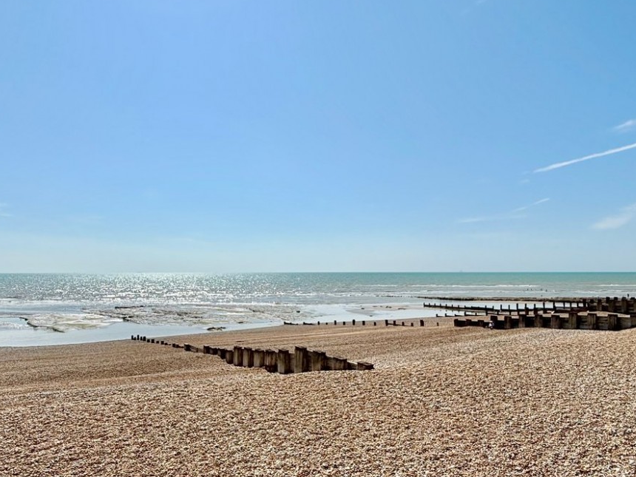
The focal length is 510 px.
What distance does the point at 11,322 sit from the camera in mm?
42060

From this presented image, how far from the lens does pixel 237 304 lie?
6374 centimetres

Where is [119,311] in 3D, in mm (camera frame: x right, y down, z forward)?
(-21361, 8038, 53505)

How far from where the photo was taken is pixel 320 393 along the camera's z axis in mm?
10180

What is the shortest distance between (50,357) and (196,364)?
7534 mm

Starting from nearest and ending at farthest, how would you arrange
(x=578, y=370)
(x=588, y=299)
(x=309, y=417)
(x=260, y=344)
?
(x=309, y=417), (x=578, y=370), (x=260, y=344), (x=588, y=299)

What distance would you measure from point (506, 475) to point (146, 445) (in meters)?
4.91

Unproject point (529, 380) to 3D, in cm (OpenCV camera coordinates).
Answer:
(439, 300, 1067)

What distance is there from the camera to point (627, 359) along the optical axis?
12361mm

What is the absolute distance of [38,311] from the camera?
5273 centimetres

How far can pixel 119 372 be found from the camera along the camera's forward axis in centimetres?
1552

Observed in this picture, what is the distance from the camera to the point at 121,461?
6.64 m

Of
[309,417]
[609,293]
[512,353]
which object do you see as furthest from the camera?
[609,293]

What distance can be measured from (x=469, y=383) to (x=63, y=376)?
11.8m

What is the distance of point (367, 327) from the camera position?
30481 millimetres

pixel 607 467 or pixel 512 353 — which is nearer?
pixel 607 467

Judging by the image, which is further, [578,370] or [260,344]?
[260,344]

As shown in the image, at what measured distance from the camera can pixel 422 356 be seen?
15296 millimetres

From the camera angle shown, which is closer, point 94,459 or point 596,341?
point 94,459

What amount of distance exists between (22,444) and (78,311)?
1982 inches

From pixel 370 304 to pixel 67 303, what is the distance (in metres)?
39.9

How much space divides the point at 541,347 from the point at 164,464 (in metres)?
12.2

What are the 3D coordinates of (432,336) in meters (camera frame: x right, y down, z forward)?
(4.97, 4.40, 22.40)
